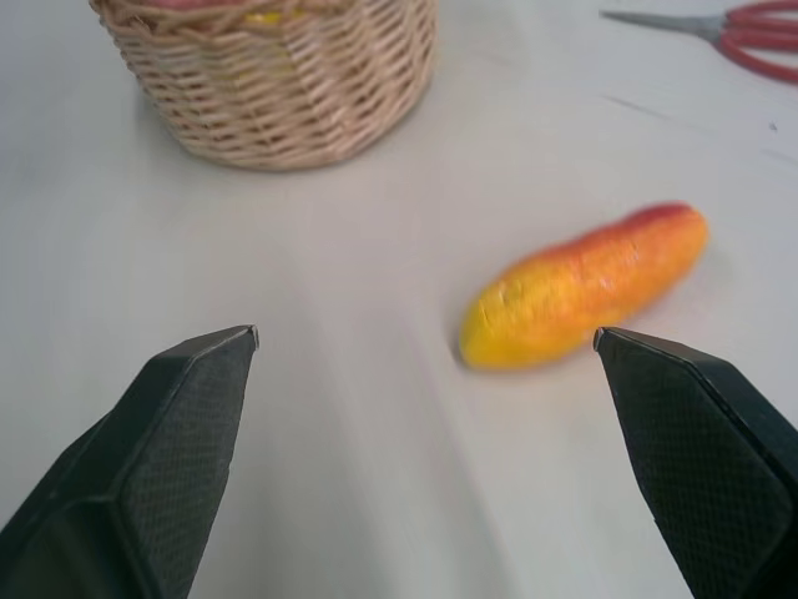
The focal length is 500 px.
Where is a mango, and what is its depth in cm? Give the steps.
Location: (585, 285)
Endpoints: (460, 354), (702, 216)
Size in the image = √((702 − 460)² + (354 − 216)²) = 279 px
Real size ≈ 11.9 cm
Distance from the camera = focal length × real size / size in the image = 500 × 11.9 / 279 = 21.3 cm
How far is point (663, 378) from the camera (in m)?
0.08
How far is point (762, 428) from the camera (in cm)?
6.2
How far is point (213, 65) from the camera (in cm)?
25.4
